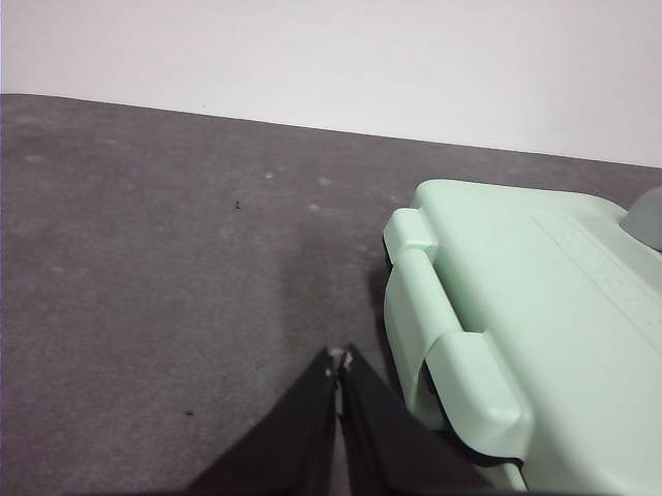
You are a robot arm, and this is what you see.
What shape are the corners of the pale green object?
Rounded

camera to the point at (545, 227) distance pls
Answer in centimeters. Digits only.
30.3

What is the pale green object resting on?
A dark grey-brown surface

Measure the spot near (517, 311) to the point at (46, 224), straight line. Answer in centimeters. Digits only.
36.0

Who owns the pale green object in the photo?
Can't tell from the photo

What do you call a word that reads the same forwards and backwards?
A word that reads the same in both directions is called a palindrome.

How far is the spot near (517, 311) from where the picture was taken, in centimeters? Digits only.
22.0

